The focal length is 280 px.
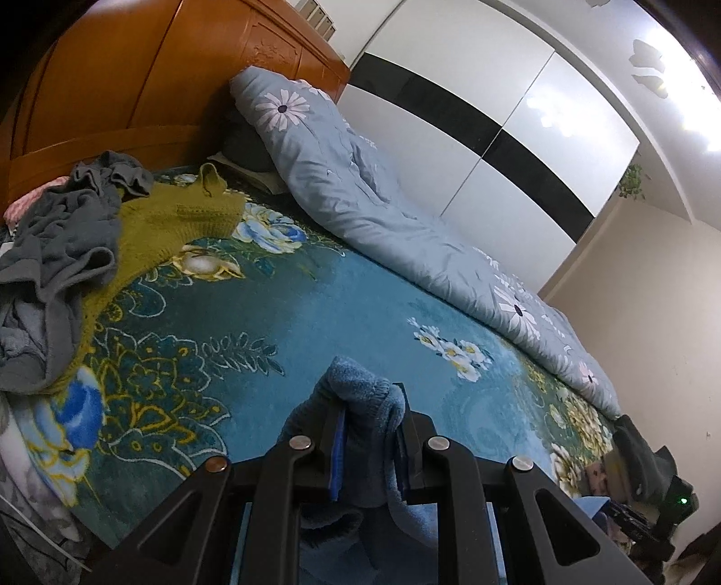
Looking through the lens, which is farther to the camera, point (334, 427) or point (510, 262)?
point (510, 262)

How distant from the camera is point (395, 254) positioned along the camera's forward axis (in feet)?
2.239

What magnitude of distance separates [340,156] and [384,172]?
46.8cm

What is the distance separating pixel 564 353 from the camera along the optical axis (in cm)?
80.6

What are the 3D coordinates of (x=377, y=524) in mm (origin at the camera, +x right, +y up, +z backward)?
(6, -83, -88)

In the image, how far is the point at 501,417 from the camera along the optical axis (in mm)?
462

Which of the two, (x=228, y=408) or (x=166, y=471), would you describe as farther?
(x=228, y=408)

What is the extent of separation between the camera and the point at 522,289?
51.15 inches

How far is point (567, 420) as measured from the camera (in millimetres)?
588

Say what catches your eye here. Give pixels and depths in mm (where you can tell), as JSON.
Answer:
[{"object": "wooden headboard", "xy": [113, 81]}, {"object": "olive knit garment", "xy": [167, 221], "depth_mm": 337}, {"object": "blue sweater", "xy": [361, 387], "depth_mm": 91}]

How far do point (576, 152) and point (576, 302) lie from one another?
76.77 inches

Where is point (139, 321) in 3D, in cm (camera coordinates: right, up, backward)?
(-25.6, -0.6, -24.2)

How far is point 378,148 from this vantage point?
125.4 cm

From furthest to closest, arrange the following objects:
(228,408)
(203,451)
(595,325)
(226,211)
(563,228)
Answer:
1. (595,325)
2. (563,228)
3. (226,211)
4. (228,408)
5. (203,451)

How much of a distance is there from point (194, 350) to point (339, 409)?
0.250 m

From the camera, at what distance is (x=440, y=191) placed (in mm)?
1678

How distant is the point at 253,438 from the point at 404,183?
1.801 m

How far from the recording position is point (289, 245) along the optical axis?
546 mm
